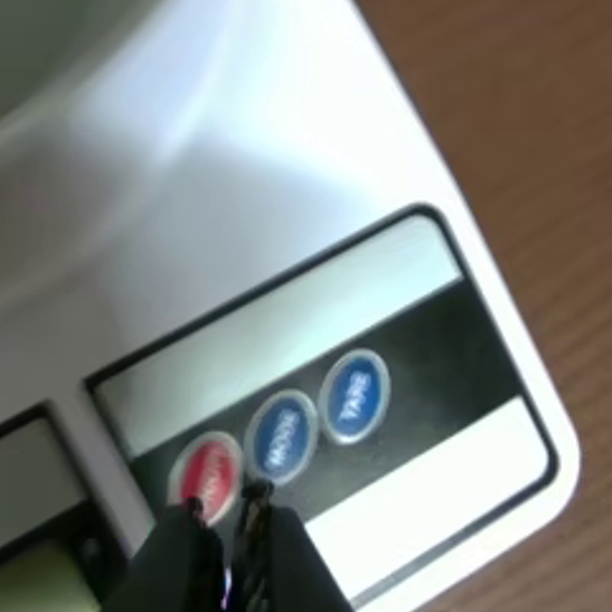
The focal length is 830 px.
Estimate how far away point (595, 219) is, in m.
0.173
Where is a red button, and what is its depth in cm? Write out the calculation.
Position in the image: (209, 478)
Edges: (179, 455), (239, 493)
Span in pixels = √((239 − 179)² + (493 − 455)²) = 71 px
Actual span ≈ 1.2 cm
Distance from the camera = focal length × actual span ÷ span in pixels = 830 × 1.2 ÷ 71 = 14.0 cm
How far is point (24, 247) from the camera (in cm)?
12.8
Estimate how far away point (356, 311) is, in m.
0.141
